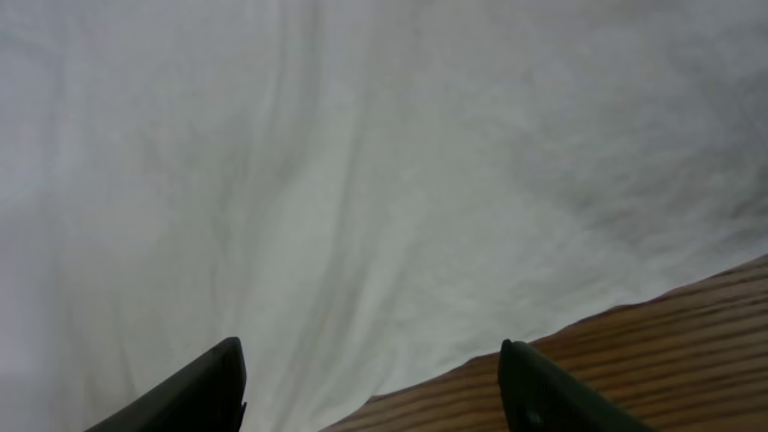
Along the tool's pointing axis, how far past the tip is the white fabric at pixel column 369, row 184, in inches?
About 4.7 in along the axis.
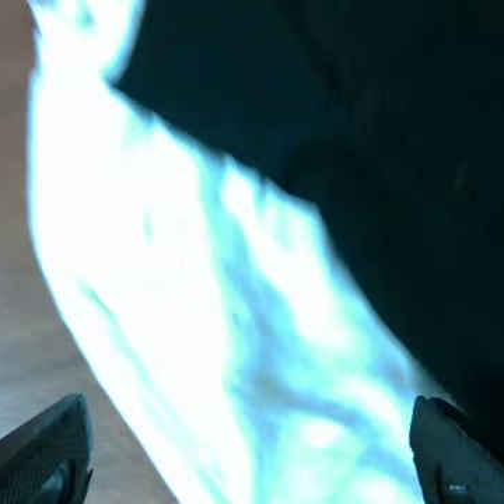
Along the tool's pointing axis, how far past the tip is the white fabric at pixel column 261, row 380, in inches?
About 1.8 in along the axis.
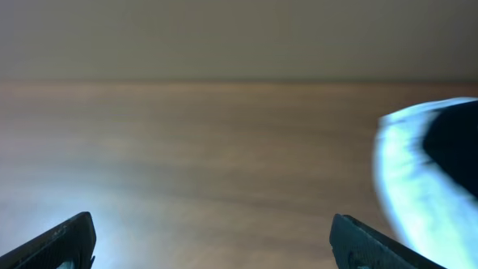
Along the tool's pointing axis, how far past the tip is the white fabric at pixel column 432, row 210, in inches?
About 6.4 in along the axis.
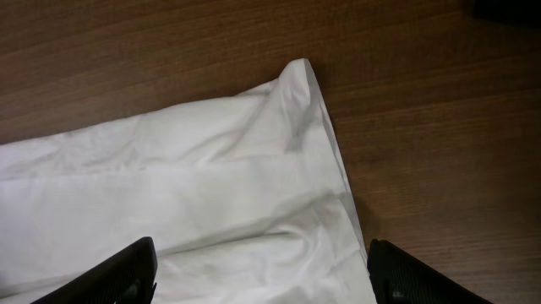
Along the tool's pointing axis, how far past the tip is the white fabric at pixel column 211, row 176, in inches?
About 6.0 in along the axis.
